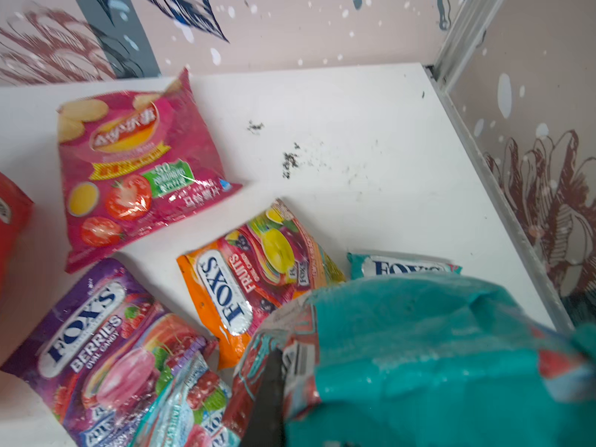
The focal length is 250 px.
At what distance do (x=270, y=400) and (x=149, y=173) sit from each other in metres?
0.295

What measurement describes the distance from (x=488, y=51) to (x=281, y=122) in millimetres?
366

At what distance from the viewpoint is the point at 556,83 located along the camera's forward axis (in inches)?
13.34

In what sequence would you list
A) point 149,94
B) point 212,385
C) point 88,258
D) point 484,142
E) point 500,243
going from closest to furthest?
point 212,385 → point 88,258 → point 500,243 → point 149,94 → point 484,142

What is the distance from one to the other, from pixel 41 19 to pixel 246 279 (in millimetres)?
534

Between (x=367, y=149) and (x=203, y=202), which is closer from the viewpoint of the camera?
(x=203, y=202)

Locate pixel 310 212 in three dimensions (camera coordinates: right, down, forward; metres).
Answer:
(0.016, -0.014, 0.352)

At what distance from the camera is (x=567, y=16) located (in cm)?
32.2

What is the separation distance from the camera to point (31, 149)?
378 millimetres

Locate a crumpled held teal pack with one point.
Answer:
(430, 348)

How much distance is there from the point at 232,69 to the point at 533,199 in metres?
0.544

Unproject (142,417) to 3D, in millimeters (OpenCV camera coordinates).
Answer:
(-140, 161, 218)

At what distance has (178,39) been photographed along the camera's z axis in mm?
436

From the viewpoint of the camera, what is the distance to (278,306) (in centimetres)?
27.0

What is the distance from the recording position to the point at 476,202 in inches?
14.63

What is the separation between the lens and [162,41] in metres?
0.434

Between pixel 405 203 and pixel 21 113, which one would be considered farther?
pixel 21 113

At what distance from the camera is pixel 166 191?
28.7cm
